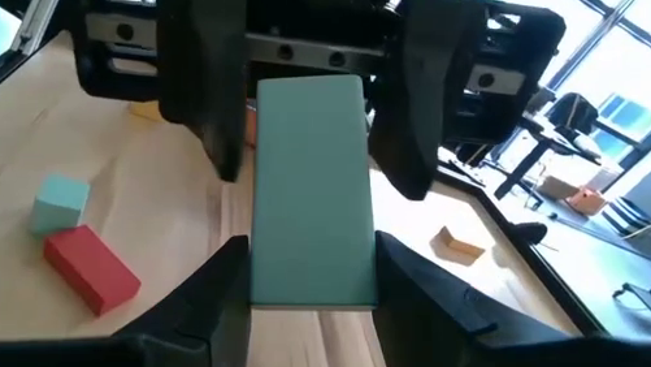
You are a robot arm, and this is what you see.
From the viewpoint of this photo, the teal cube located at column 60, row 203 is 10.9in away.
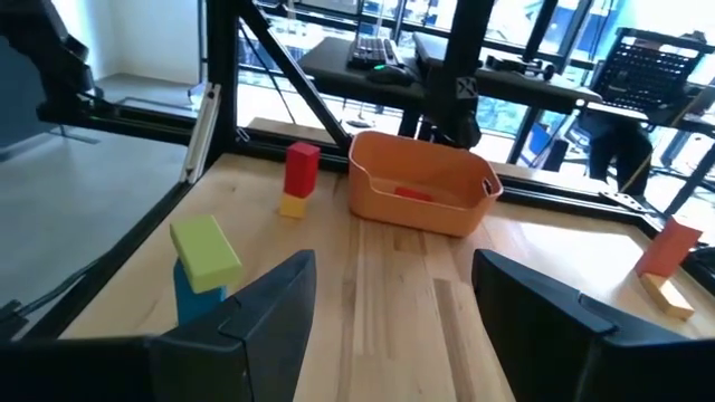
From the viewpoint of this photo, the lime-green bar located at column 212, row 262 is 8.9in away.
